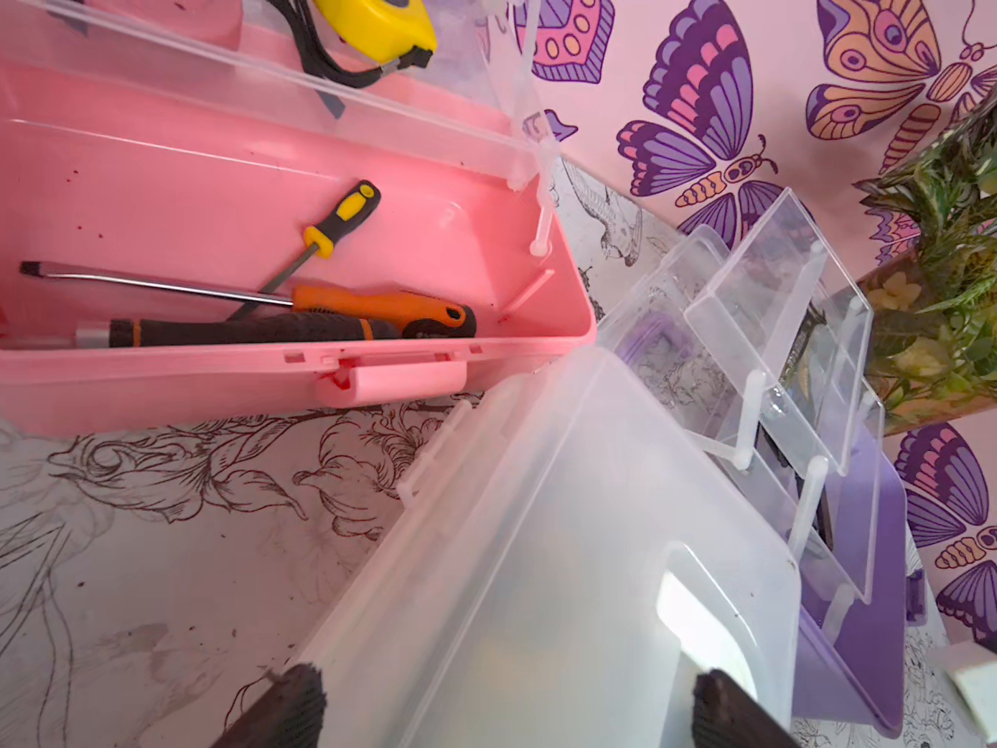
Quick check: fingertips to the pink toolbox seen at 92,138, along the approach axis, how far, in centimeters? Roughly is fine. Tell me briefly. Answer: 19 cm more.
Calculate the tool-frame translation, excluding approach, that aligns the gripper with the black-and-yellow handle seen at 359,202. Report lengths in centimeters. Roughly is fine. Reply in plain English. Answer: 9 cm to the left and 7 cm up in the gripper's own frame.
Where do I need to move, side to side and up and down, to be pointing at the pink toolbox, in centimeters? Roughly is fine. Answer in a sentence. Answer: Shift it 20 cm to the left and 10 cm up.
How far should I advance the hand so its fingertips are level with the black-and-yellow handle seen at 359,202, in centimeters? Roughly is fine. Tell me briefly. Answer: Approx. 24 cm.
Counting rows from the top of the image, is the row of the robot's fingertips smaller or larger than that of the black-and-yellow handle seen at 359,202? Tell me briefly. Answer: The row number is larger for the robot's fingertips.
